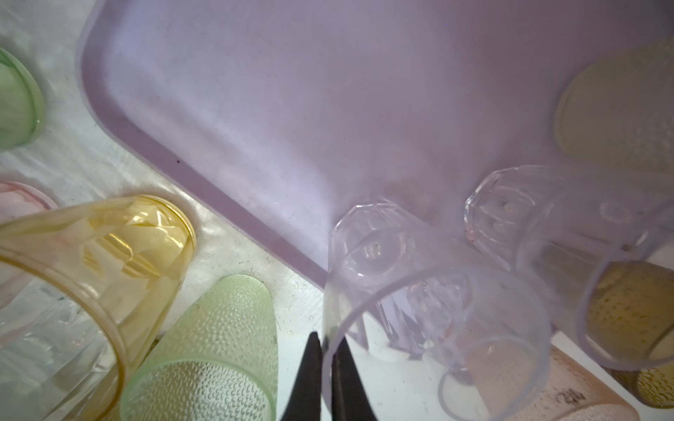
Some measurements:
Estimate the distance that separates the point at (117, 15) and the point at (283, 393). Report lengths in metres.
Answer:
0.290 m
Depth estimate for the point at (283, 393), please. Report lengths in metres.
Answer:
0.229 m
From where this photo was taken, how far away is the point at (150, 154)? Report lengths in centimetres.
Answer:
14.2 cm
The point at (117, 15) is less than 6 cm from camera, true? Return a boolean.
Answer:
False
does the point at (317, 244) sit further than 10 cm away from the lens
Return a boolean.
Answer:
True
